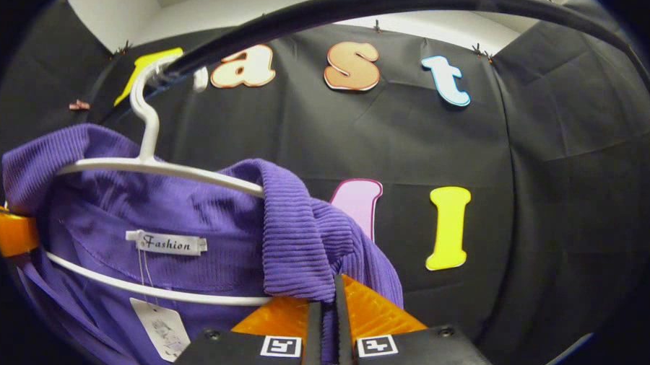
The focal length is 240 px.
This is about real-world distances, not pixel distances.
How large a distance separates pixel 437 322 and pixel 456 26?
81.91 inches

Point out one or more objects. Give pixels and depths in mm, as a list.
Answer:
- sweater (180, 223): 150 mm

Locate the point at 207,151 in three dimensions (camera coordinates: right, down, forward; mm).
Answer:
(-361, -103, 639)

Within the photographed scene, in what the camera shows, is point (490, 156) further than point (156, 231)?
Yes

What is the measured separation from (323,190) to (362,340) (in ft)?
1.911

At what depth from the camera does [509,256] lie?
0.667m

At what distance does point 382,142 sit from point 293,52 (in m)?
0.501

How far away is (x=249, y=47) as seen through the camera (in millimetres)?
107

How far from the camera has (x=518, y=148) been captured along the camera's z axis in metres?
0.712

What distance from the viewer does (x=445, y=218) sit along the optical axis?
0.656 metres

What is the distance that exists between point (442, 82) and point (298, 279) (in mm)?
934

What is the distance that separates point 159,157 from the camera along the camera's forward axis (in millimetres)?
619

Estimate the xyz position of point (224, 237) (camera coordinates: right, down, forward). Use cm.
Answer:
(-7.4, 4.7, 15.5)

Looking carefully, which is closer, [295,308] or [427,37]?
[295,308]

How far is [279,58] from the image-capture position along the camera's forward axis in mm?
711

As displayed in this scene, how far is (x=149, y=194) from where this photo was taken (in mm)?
146

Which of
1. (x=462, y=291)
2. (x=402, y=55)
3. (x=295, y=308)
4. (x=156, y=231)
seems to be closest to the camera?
(x=295, y=308)

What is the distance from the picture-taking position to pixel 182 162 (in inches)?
24.61
